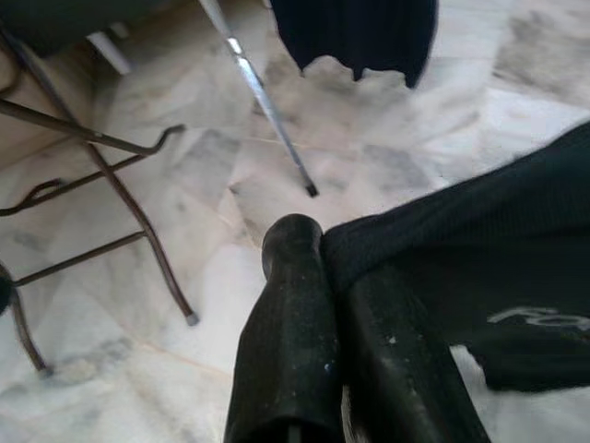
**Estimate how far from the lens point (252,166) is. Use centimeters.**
99.5 centimeters.

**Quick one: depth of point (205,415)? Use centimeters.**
74.9 centimeters.

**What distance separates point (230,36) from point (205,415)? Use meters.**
0.755 meters.

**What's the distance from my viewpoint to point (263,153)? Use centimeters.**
100.5 centimeters.

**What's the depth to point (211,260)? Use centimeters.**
89.7 centimeters.

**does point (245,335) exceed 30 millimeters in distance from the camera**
Yes.

